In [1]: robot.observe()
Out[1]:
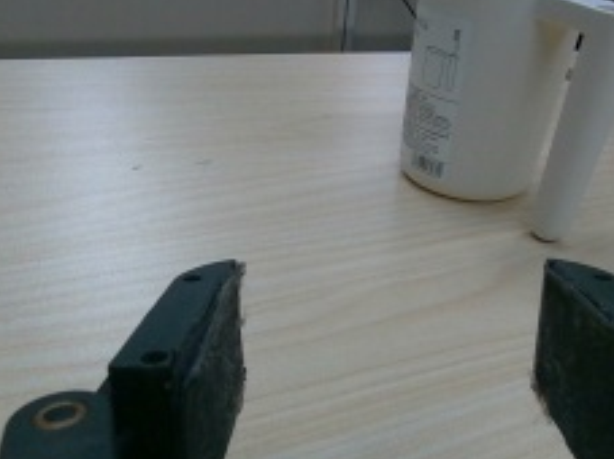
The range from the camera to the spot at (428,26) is twenty-five centimetres.
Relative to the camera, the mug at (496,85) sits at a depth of twenty-four centimetres.
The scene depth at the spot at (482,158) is twenty-six centimetres.
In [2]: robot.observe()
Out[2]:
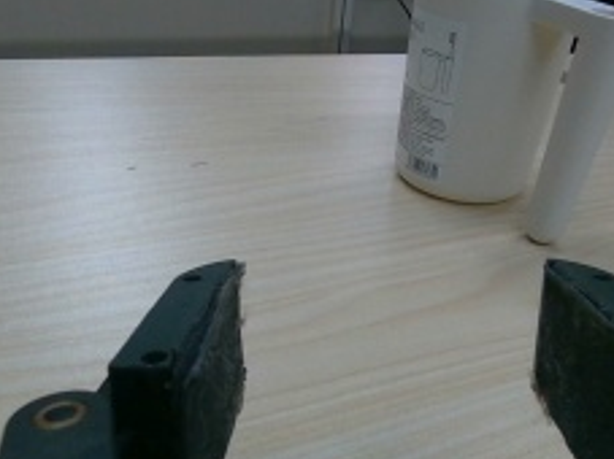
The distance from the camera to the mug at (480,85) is twenty-four centimetres.
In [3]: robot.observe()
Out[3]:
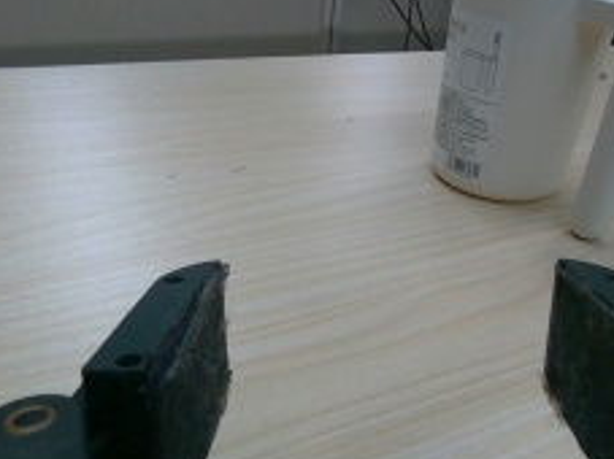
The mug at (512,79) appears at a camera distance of twenty-four centimetres.
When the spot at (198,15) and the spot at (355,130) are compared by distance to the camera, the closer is the spot at (355,130).
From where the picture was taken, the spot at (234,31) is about one hundred fifty-one centimetres away.
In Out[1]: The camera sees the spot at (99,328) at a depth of eighteen centimetres.
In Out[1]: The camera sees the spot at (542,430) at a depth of sixteen centimetres.
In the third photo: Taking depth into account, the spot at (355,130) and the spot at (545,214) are thirteen centimetres apart.
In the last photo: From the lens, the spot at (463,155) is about twenty-seven centimetres away.
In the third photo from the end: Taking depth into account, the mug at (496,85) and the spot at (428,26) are four centimetres apart.
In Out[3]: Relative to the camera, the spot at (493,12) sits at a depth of twenty-four centimetres.
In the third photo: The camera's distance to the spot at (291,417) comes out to fifteen centimetres.
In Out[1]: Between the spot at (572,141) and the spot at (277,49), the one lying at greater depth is the spot at (277,49).
